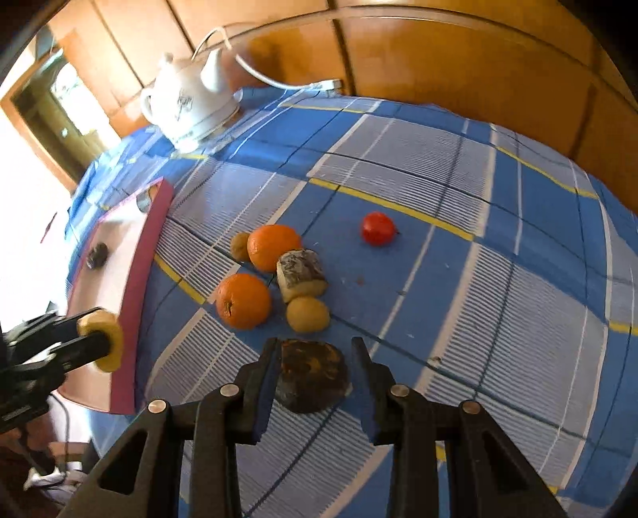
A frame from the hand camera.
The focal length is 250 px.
Prompt: Give your best guess for how wide the red tomato at (378, 228) is.
A: 28 millimeters
B: 13 millimeters
C: 58 millimeters
D: 124 millimeters
Response: A

Prompt: Estimate how far from the lens the peeled chunk at (301, 274) is.
A: 157 millimeters
B: 232 millimeters
C: 343 millimeters
Response: A

